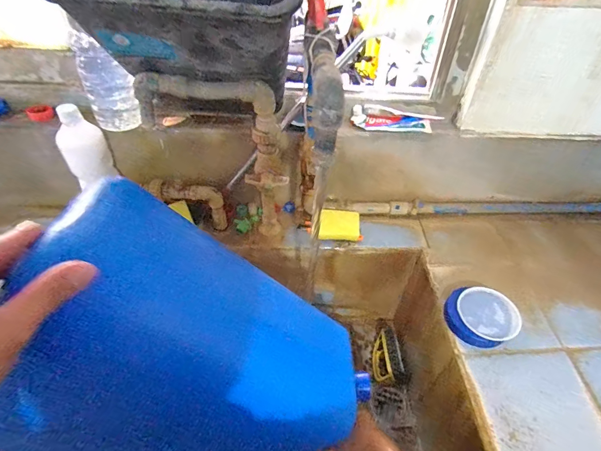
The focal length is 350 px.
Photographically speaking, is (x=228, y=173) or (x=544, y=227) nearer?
(x=228, y=173)

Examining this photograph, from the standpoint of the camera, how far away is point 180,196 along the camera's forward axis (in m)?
0.76

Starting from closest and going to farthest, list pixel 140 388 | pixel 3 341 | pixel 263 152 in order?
1. pixel 3 341
2. pixel 140 388
3. pixel 263 152

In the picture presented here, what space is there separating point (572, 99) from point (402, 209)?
0.41m

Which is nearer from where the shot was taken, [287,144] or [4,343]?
[4,343]

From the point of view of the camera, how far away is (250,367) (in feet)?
1.53

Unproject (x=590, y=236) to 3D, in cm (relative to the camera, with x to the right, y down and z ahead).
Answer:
(71.8, 2.8, 81.6)

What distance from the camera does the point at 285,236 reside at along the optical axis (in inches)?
31.35

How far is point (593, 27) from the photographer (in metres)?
0.59

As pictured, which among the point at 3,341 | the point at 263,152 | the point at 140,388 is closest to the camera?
the point at 3,341

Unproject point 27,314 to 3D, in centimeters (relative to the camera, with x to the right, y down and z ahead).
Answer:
(-17.6, 5.8, 24.8)

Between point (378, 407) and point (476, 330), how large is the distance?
334 millimetres

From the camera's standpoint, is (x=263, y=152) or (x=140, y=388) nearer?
(x=140, y=388)

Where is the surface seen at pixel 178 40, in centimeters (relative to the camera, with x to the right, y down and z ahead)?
(-15.3, -23.6, 46.8)

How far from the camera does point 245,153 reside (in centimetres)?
73.9

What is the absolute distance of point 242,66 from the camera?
0.51 metres

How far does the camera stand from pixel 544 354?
1.955 feet

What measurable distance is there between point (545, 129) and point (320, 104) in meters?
0.62

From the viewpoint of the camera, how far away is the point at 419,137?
0.75 m

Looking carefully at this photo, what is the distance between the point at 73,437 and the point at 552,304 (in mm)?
784

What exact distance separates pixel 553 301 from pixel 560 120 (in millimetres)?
381

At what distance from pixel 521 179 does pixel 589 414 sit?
1.621ft

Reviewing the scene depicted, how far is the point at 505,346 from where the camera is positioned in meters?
0.60
